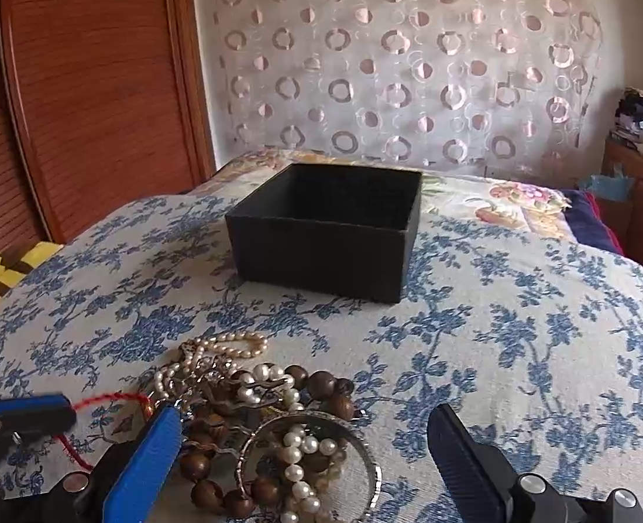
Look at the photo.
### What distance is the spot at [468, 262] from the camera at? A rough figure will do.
~29 centimetres.

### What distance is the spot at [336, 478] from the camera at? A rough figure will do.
~14 centimetres.

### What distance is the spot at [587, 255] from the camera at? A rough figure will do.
~30 centimetres.

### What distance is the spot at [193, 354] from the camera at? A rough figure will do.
~20 centimetres.

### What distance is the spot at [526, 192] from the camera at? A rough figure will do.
~119 centimetres.

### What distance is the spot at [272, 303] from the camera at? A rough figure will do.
~25 centimetres.

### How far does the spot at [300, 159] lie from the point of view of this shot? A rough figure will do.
~143 centimetres.

